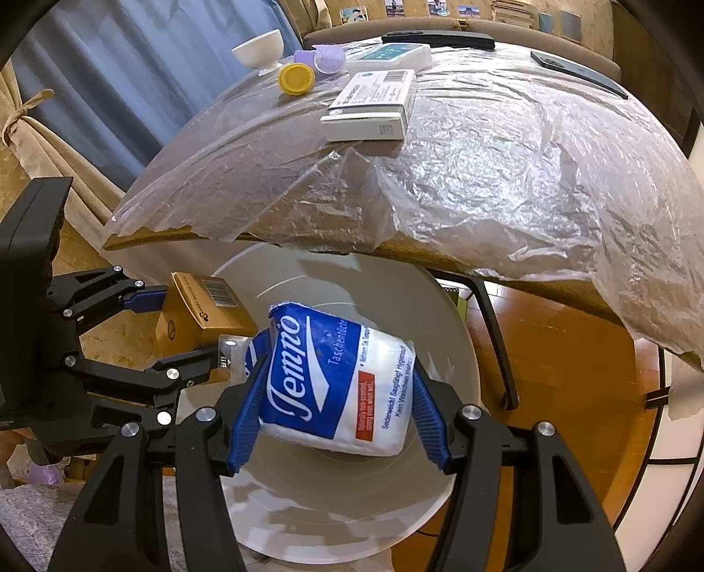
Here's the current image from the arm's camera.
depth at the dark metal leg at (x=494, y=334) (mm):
725
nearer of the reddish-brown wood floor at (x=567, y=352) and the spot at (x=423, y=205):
spot at (x=423, y=205)
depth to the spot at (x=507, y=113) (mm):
127
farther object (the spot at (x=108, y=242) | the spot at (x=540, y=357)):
spot at (x=540, y=357)
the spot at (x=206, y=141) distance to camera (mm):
235
